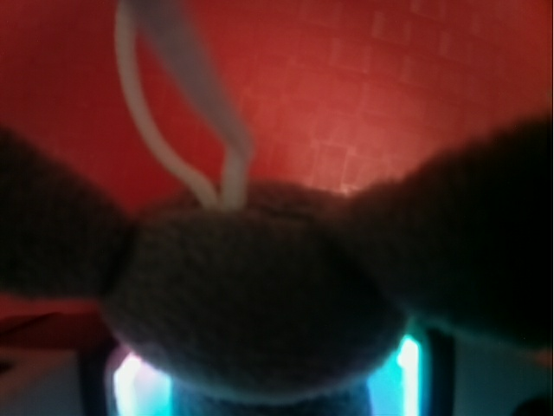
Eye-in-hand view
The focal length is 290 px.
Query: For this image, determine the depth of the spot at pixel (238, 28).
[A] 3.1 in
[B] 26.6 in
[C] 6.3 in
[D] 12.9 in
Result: [A]
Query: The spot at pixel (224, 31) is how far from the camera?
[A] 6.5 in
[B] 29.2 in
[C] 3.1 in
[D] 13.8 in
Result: [C]
